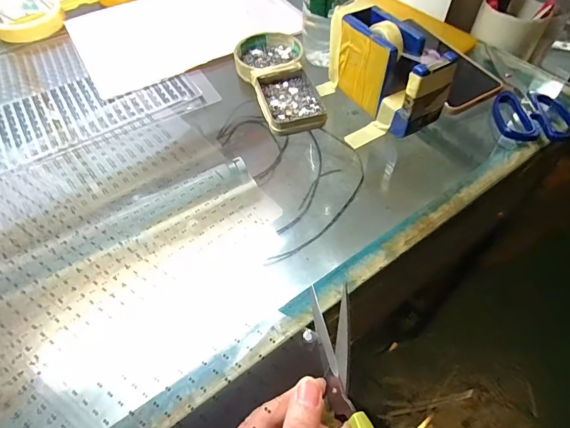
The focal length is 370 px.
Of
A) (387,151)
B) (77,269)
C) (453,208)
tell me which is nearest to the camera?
(77,269)

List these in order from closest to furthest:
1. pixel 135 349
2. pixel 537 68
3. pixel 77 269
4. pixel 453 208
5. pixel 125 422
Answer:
pixel 125 422 < pixel 135 349 < pixel 77 269 < pixel 453 208 < pixel 537 68

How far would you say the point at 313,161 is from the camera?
23.59 inches

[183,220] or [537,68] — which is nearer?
[183,220]

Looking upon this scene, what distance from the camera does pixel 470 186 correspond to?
1.150 ft

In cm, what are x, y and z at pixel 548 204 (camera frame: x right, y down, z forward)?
(68.2, -2.4, 96.9)

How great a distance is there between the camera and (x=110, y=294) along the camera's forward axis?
289 millimetres

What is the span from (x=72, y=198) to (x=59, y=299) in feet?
0.338

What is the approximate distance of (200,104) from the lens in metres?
0.429

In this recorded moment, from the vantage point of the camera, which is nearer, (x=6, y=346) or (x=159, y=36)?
(x=6, y=346)

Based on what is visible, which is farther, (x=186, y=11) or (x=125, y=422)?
(x=186, y=11)

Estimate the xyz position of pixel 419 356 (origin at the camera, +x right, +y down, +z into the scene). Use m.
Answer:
(0.365, 0.387, 1.017)

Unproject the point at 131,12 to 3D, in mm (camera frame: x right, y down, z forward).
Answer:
(-235, -307, 570)

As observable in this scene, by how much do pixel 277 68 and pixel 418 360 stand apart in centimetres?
89.4

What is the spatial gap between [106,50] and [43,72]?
0.082 meters

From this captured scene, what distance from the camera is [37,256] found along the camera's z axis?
312mm

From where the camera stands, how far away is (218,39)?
0.503 m

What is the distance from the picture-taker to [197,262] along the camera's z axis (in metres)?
0.304

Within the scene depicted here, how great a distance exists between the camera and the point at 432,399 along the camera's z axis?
3.153ft

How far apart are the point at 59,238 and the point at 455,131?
580 mm

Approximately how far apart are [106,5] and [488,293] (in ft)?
3.718

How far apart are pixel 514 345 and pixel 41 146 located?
3.928 feet

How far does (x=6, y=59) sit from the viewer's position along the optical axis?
503mm
